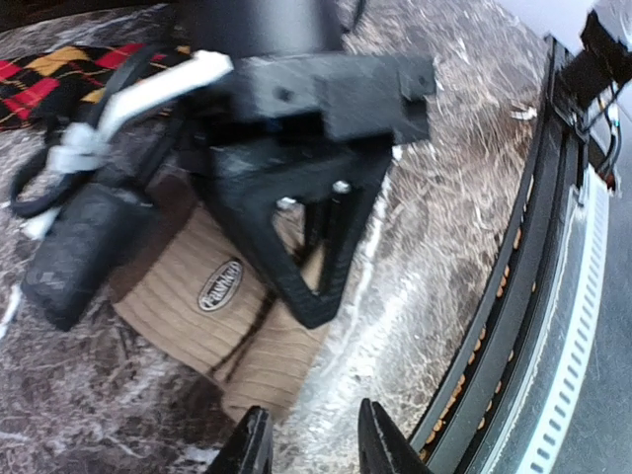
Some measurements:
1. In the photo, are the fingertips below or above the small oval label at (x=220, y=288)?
below
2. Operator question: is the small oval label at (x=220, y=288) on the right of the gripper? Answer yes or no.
no
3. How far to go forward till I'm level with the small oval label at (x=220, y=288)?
6.6cm
